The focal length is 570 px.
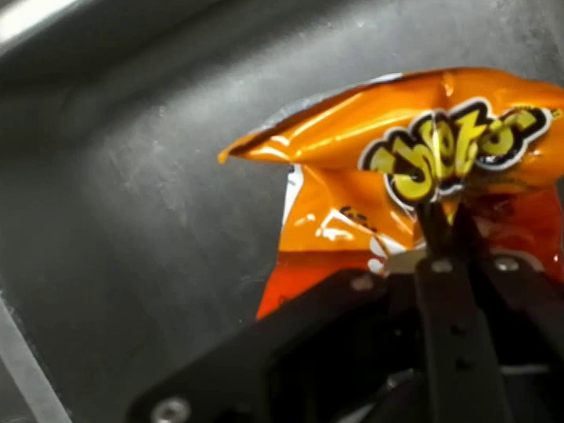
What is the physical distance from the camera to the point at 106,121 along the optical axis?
1.400ft

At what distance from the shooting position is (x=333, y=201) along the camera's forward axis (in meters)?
0.158

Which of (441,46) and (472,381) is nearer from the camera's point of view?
(472,381)

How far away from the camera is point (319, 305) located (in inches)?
4.47

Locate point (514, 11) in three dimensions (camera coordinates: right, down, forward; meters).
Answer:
(0.142, -0.123, 0.333)

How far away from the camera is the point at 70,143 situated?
42.0 cm

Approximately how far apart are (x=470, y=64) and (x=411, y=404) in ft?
1.009

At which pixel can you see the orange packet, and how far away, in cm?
[411,157], 14.1 cm

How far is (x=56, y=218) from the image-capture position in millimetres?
400

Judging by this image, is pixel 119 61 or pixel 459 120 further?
pixel 119 61

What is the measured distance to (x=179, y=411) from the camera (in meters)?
0.089

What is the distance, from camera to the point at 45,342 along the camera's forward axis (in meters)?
0.358

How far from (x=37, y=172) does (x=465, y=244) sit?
0.330 meters

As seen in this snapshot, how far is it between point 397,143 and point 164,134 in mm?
309

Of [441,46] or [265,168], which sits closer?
[441,46]

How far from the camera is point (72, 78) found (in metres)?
0.387

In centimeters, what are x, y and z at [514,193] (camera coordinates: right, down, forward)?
(6.2, -0.5, 14.8)

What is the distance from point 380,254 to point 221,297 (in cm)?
30.8
